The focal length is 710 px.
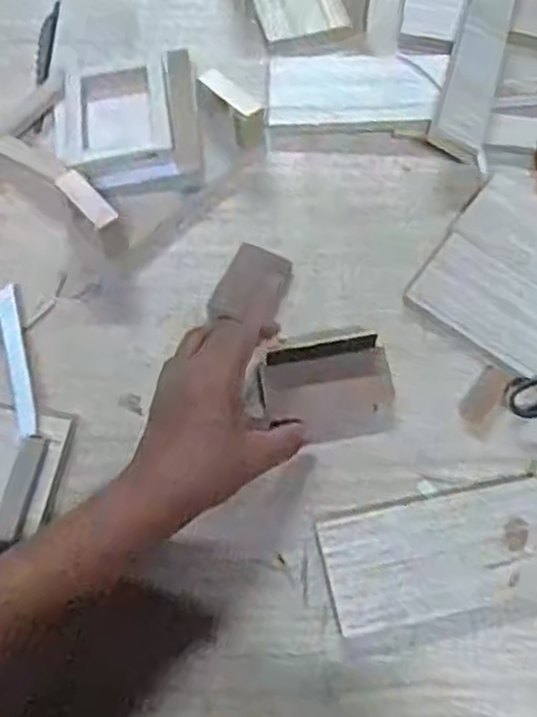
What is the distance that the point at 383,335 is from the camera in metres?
0.52

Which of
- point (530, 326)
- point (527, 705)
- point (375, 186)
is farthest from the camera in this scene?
point (375, 186)

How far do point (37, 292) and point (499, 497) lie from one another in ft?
1.22

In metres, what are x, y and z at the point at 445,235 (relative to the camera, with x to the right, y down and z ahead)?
(0.139, -0.096, 0.544)

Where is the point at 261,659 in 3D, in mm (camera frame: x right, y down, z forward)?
(-4, 180, 445)

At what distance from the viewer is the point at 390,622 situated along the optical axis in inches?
17.62

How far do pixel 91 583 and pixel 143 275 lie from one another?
9.33 inches

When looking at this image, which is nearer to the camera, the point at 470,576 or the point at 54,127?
the point at 470,576

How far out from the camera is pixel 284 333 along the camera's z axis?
1.699 feet

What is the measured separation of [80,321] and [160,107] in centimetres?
18.5

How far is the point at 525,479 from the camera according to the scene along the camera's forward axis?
1.583ft

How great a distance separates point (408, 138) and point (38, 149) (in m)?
0.30

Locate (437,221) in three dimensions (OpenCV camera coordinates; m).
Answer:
(0.134, -0.109, 0.550)

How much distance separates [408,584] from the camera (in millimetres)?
453

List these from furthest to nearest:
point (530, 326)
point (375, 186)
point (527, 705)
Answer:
point (375, 186) → point (530, 326) → point (527, 705)

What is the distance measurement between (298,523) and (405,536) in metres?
0.07

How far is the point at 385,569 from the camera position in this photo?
0.46 metres

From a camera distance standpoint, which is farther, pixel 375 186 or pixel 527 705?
pixel 375 186

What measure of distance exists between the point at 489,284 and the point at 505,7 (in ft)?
0.87

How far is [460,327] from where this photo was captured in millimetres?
521

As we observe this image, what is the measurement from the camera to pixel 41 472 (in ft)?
1.53

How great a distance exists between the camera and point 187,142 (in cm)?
55.2
